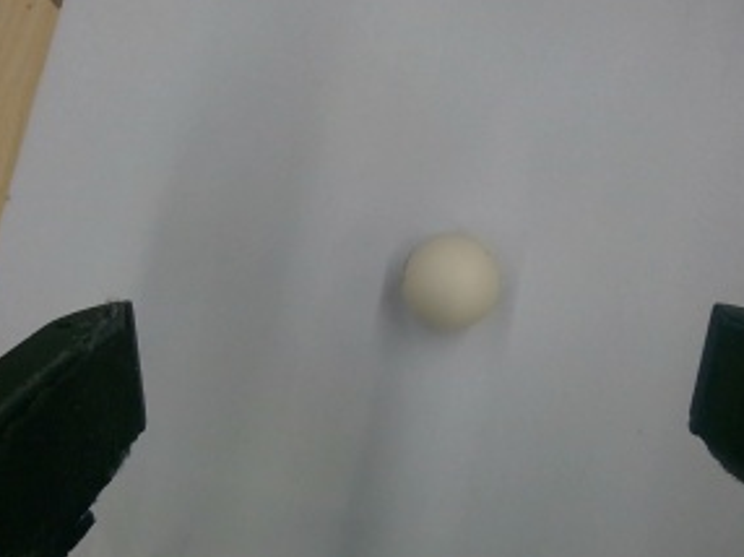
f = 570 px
### Can the hand, opened 64 millimetres, get around the ball? Write 1 for yes and 0 for no.
1

### Checking: how far is the ball from my camera right now?
219 millimetres

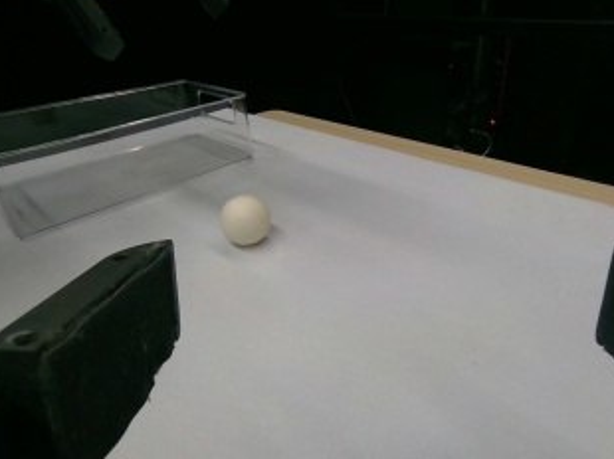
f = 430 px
### Checking: how far is the ball from my camera right now?
330 millimetres

